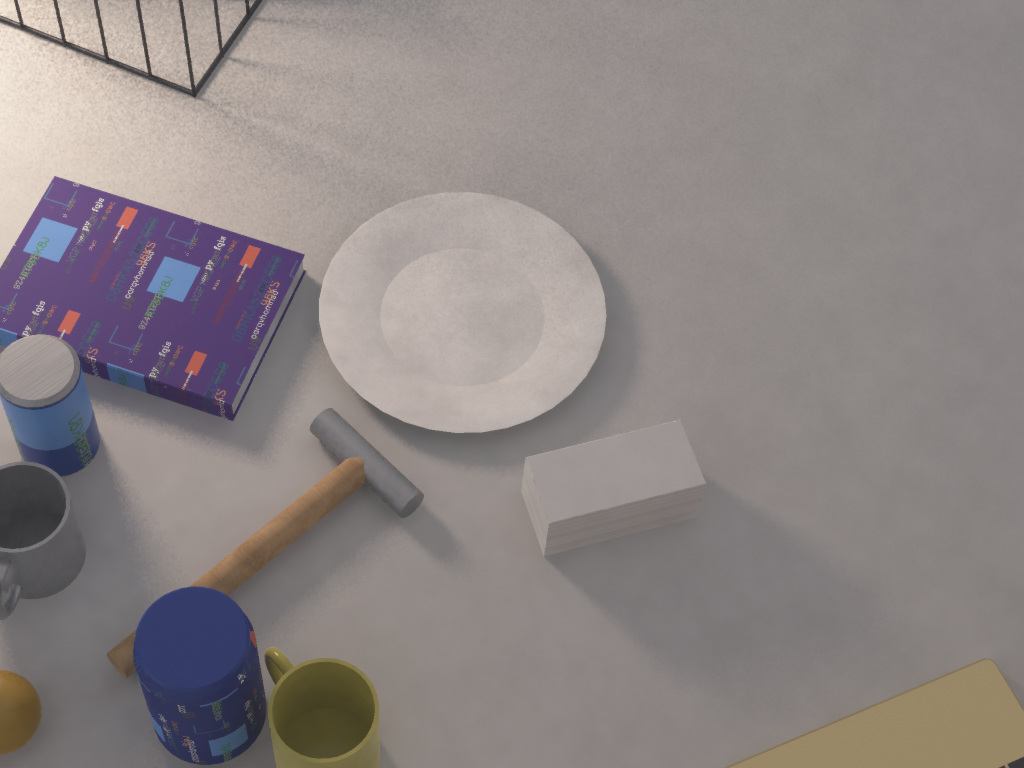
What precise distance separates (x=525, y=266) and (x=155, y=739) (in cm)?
52.6

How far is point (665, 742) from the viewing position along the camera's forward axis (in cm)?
145.3

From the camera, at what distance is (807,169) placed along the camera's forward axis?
1747 millimetres

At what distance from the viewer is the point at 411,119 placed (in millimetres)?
1754

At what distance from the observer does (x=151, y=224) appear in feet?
5.40

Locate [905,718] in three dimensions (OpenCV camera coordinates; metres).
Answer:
(0.305, 0.260, 1.460)

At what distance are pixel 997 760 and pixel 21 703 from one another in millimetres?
740

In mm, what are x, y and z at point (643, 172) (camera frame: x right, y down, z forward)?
(121, -195, 1736)

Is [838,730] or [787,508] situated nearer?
[838,730]

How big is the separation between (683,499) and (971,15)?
0.65 metres

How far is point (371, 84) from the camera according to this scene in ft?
5.82

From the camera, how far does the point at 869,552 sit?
1546mm

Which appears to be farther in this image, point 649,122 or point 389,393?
point 649,122

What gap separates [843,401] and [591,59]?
16.86 inches

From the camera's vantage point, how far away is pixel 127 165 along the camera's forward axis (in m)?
1.71

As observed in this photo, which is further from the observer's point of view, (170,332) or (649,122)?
(649,122)

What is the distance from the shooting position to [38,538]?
4.955ft
